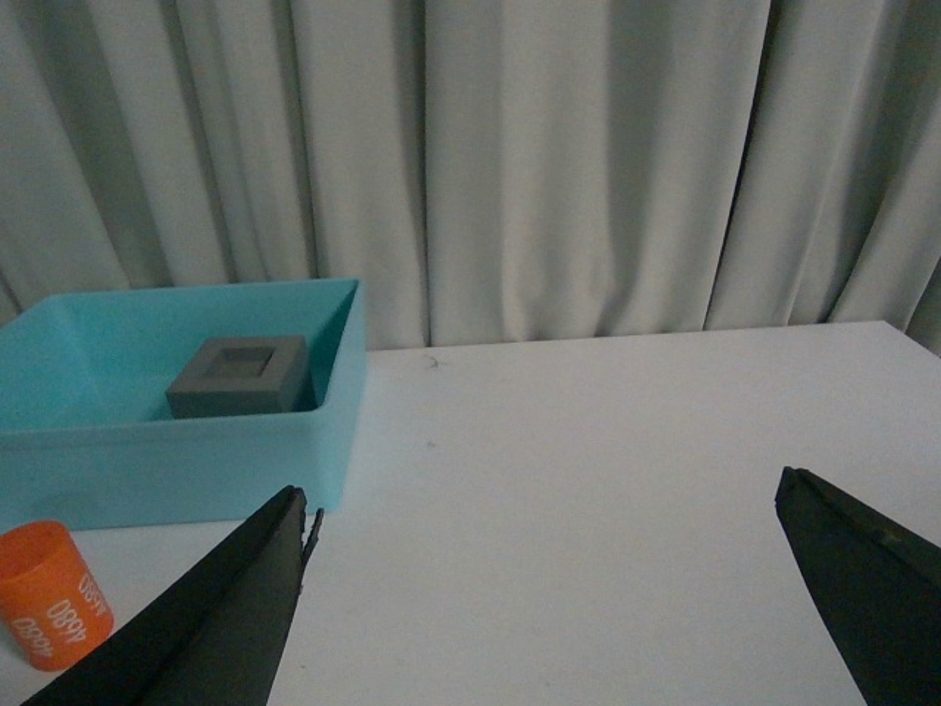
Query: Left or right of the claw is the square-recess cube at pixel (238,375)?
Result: Left
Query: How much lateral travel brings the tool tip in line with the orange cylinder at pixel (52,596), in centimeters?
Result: Left: 24.6 centimeters
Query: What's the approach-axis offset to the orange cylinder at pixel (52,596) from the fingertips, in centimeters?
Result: 14.1 centimeters
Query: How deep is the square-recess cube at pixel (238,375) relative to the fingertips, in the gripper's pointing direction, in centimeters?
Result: 33.4 centimeters
